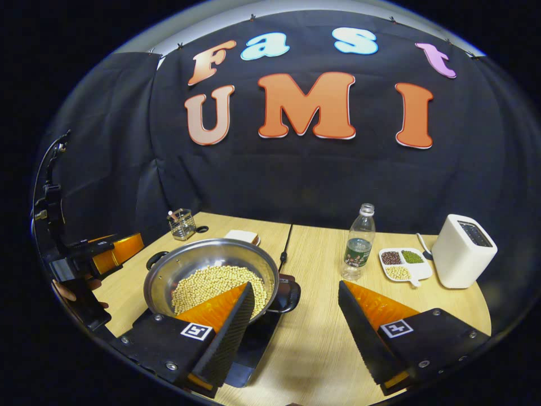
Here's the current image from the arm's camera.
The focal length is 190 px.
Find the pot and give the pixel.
(196, 259)
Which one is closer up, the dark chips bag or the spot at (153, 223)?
not in view
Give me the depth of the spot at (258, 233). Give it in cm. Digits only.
63.6
